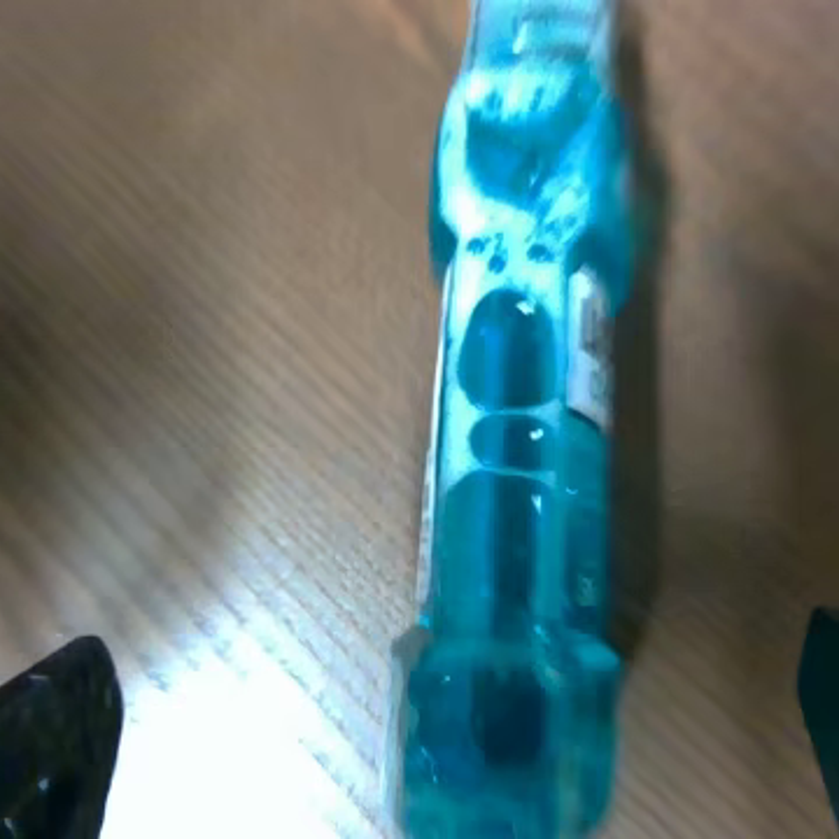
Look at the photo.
### side-to-side offset of the Listerine bottle from fingertips
Use centimeters.
right 0.9 cm

